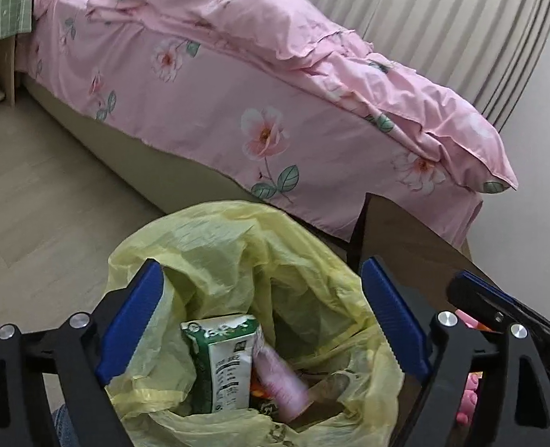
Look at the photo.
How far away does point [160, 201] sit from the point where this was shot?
~80.6 centimetres.
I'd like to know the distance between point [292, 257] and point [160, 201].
~64.8 centimetres.
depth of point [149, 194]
~81.5 centimetres.
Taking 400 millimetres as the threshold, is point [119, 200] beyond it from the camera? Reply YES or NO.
YES.
